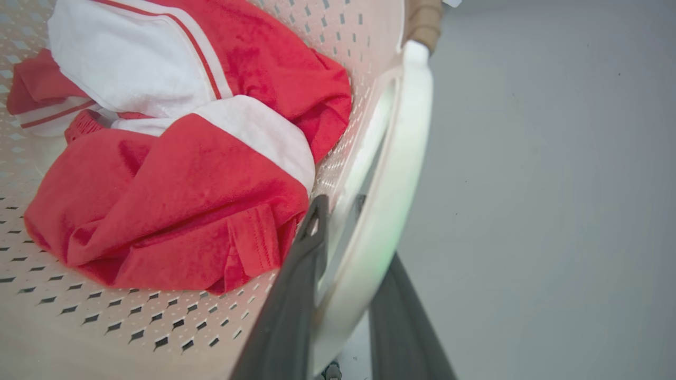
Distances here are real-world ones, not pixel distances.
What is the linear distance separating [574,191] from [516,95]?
183mm

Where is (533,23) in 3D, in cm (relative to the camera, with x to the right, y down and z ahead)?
(34.0, -28.5, 43.4)

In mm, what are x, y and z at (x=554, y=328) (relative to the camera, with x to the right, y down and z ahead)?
(329, 211, 379)

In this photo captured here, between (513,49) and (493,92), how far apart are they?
0.09m

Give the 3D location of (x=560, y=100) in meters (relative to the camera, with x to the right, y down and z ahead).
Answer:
(0.381, -0.149, 0.429)

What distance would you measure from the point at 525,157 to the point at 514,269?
17.9 cm

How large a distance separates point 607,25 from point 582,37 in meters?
0.06

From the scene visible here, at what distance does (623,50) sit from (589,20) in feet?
0.28

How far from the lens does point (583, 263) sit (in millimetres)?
396

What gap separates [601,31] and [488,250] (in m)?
0.45

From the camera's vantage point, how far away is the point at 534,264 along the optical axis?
39.2 cm

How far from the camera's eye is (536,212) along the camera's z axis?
404 millimetres

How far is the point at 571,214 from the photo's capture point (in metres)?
0.41

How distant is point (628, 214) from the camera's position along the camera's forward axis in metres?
0.41

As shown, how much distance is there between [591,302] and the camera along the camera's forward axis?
0.39m

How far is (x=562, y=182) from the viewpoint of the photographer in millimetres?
415

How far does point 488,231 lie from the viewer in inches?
15.47

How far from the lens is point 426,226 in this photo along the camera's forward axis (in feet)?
1.24
